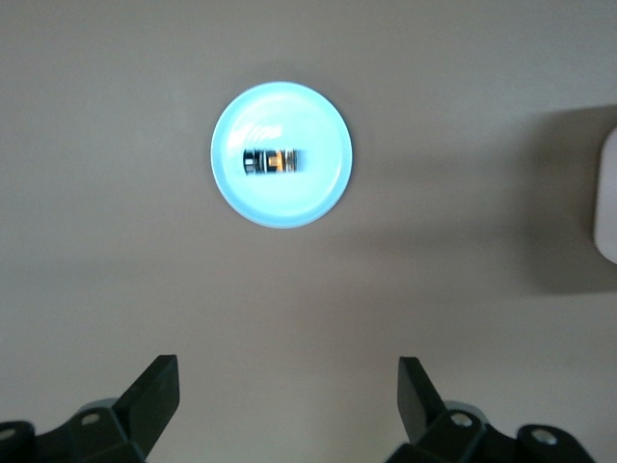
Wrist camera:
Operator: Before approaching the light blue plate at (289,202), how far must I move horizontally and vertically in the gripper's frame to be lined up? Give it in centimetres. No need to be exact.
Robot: 2 centimetres to the left and 8 centimetres up
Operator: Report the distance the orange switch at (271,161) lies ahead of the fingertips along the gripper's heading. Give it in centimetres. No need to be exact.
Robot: 33 centimetres
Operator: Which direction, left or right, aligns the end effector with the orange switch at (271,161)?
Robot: Left
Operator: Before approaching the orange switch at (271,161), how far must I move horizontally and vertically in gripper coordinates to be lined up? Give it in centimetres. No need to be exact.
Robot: 4 centimetres to the left and 13 centimetres up
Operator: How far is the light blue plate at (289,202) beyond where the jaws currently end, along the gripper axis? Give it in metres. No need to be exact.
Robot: 0.36 metres
